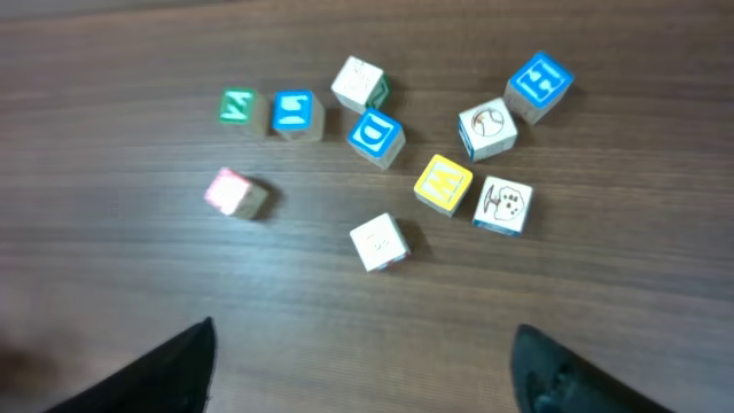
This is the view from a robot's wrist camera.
Using the green-faced cube @ (246,108) as the anchor, say whether the cream cube @ (487,131) is right or left of it in the image.
right
To move toward the green-faced cube @ (246,108), should the gripper go up or down in the image?
up
